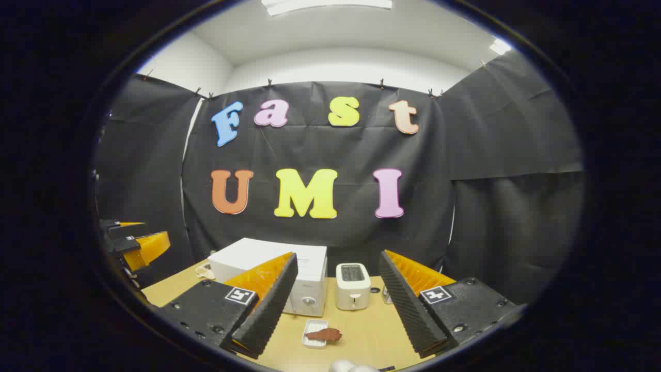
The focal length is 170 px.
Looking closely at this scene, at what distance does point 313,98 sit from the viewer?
3.060 feet

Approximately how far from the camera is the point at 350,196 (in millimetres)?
922

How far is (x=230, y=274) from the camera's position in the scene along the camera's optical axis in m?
0.42

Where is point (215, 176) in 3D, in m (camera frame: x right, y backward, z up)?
(-0.793, -0.907, 0.101)

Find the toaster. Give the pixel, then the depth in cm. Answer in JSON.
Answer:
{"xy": [352, 286], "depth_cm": 48.1}

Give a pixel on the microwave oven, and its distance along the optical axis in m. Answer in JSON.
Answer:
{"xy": [311, 281], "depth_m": 0.406}

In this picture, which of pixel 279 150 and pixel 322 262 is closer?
pixel 322 262

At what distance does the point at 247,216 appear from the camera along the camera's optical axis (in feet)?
2.94

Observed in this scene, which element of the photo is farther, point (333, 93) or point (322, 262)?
point (333, 93)

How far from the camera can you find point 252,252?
0.56 meters

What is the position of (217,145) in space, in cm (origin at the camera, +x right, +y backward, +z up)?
(-81.0, -91.2, 35.6)

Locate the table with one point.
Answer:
(361,325)

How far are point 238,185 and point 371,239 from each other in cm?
88.0

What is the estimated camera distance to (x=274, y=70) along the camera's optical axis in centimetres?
93.2

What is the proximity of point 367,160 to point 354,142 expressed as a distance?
0.478 ft

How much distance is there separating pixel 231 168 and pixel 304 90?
2.526 ft

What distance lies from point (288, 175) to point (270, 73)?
98.8 cm

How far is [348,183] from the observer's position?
0.93 metres

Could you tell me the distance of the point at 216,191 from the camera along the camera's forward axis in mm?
903
